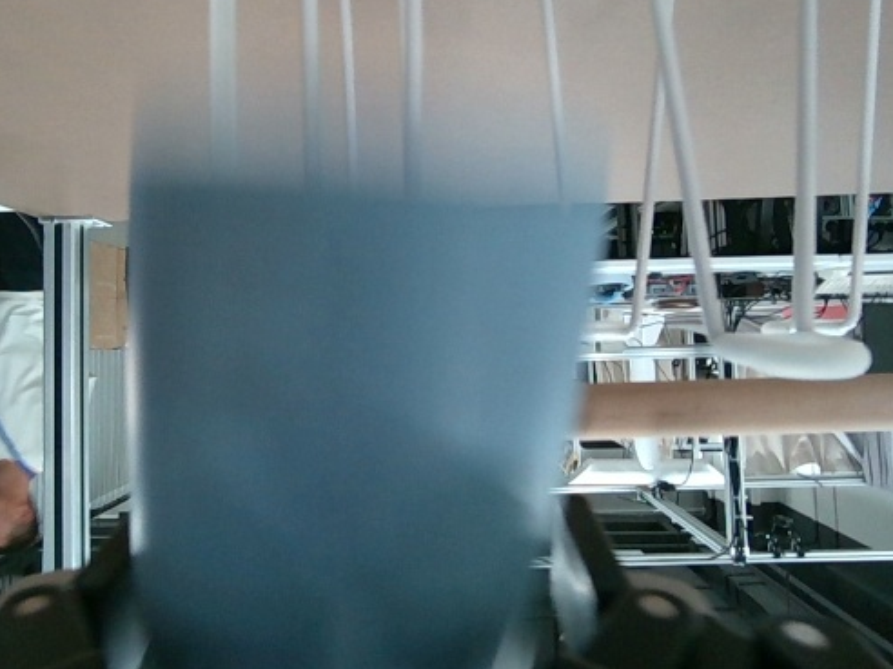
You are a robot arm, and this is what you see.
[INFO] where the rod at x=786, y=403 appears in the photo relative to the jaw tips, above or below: above
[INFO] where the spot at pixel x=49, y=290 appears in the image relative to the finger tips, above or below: above
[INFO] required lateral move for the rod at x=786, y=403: right
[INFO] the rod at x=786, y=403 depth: 6 inches
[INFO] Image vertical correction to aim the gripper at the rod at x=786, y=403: up
